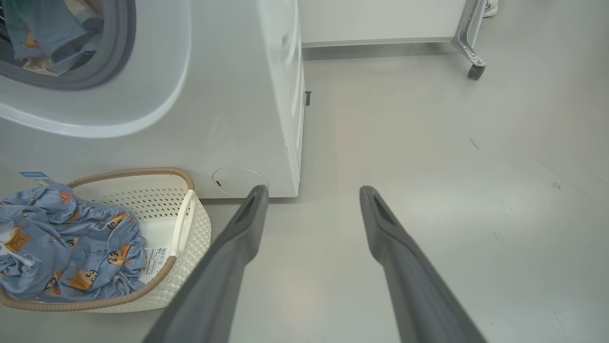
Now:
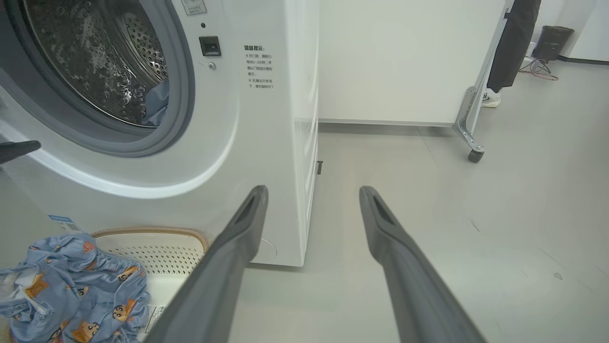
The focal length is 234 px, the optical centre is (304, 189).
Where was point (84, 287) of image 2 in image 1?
[74, 238]
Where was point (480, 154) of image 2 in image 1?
[481, 69]
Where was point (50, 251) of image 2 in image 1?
[25, 205]
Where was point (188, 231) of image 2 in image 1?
[169, 169]
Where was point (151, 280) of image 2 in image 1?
[144, 226]
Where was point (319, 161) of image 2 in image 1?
[307, 91]
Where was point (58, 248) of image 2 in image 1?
[32, 201]
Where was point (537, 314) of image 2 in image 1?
[534, 223]
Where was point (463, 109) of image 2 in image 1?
[464, 19]
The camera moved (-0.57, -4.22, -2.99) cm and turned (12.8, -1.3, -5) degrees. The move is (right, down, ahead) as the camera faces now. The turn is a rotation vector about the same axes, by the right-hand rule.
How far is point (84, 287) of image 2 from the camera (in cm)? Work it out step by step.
Match in image 1: (74, 238)
Lens distortion: too large to triangulate
Depth by eye ≈ 41.4 cm
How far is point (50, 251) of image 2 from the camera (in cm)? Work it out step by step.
Match in image 1: (25, 205)
Lens distortion: too large to triangulate
Depth by eye ≈ 37.6 cm
